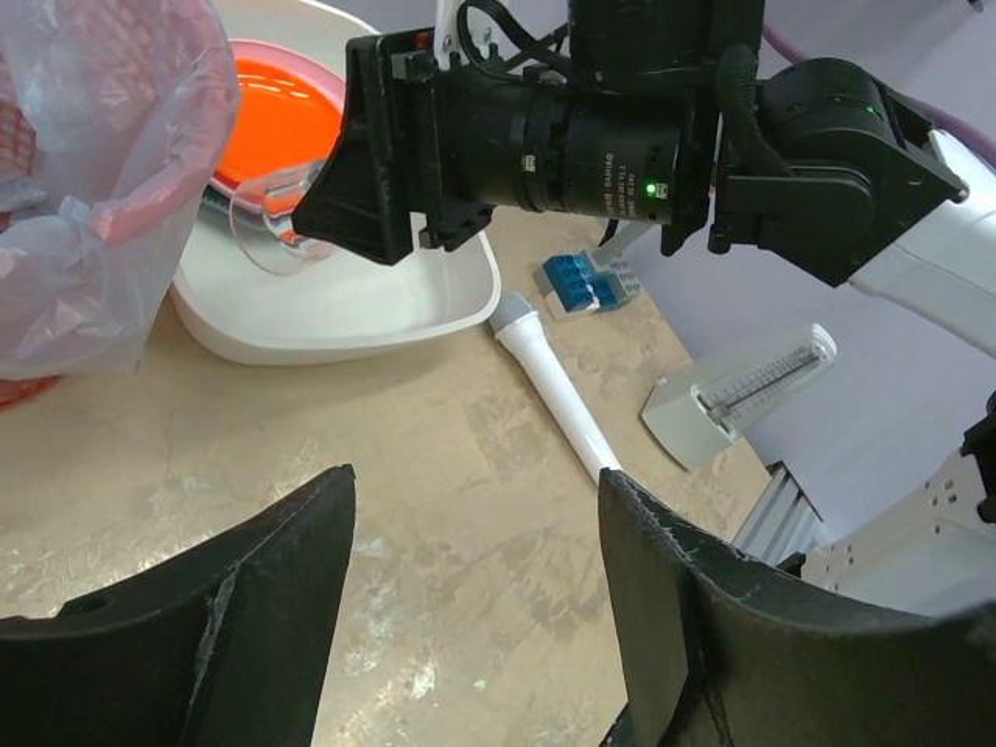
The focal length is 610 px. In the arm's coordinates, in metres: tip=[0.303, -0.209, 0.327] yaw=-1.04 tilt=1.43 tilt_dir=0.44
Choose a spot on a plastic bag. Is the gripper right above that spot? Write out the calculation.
Plastic bag: at (119, 89)
Going straight down, the gripper lands at: (215, 646)
Error right in the image: about -0.132 m
Error up in the image: about 0.222 m
Image right, in the arm's axes = (cos(yaw), sin(yaw)) = (cos(-1.04), sin(-1.04)) = (0.506, -0.862)
Image up, in the arm's axes = (-sin(yaw), cos(yaw)) = (0.862, 0.506)
Move = error right * image right + error up * image up = -0.132 * (0.506, -0.862) + 0.222 * (0.862, 0.506) = (0.125, 0.226) m
Target = tip + move = (0.303, -0.209) + (0.125, 0.226) = (0.428, 0.017) m
Length of the move = sqrt(0.125^2 + 0.226^2) = 0.258 m
Lined up (within 0.02 m)? 0.258 >= 0.02, so no
